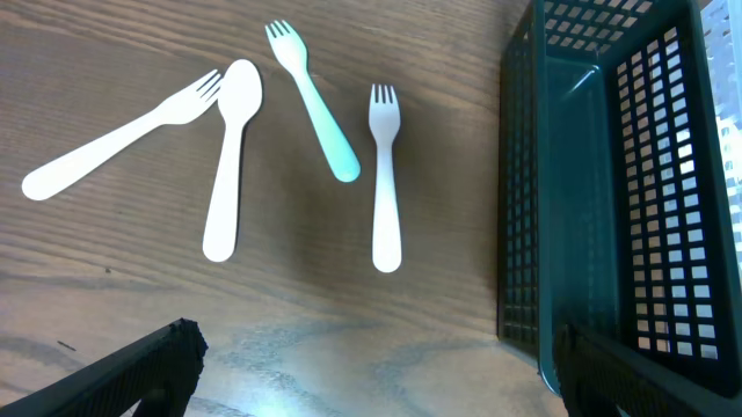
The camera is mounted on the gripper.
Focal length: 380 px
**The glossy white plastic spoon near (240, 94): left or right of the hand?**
Left.

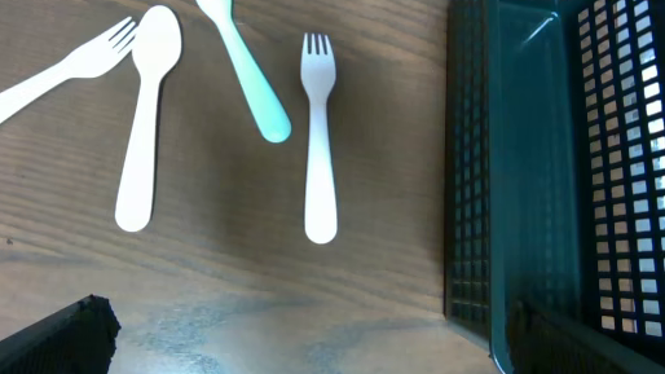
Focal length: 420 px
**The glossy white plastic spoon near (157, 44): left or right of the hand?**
Left.

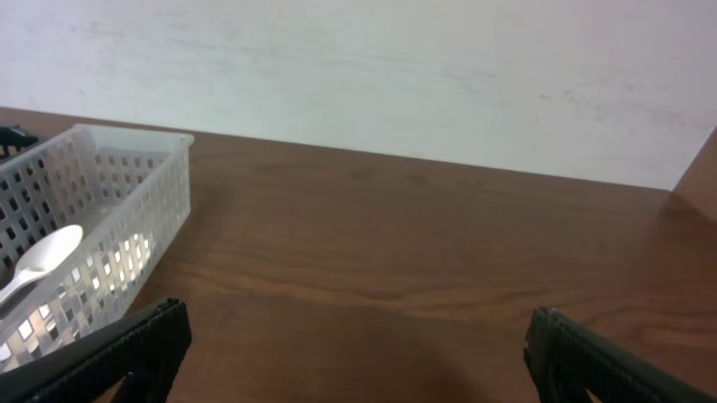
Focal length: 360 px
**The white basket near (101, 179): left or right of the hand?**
Left.

